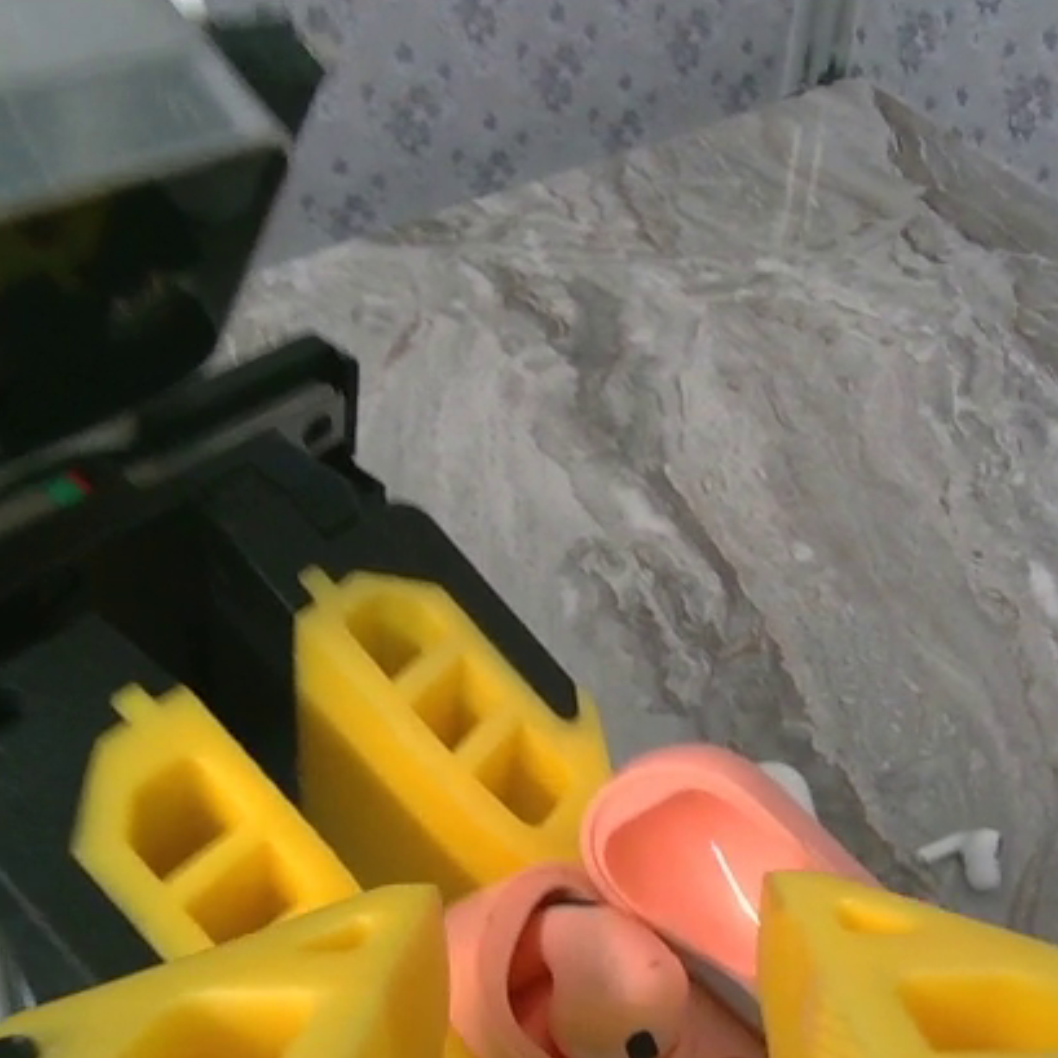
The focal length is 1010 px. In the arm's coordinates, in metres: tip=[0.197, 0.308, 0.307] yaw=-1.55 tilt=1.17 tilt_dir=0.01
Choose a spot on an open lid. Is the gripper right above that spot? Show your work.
Open lid: pixel (707, 865)
Where the gripper would land: (602, 976)
Gap right in the image ≈ 0.012 m
Gap up in the image ≈ 0.012 m
Image right, in the arm's axes = (cos(yaw), sin(yaw)) = (cos(-1.55), sin(-1.55)) = (0.021, -1.000)
Image up, in the arm's axes = (-sin(yaw), cos(yaw)) = (1.000, 0.021)
Move = gap right · image right + gap up · image up = 0.012 · (0.021, -1.000) + 0.012 · (1.000, 0.021) = (0.012, -0.012) m
Target = tip + move = (0.197, 0.308) + (0.012, -0.012) = (0.209, 0.296) m
Length of the move = √(0.012² + (-0.012)²) = 0.017 m
Lined up (within 0.02 m)? 0.017 < 0.02, so yes
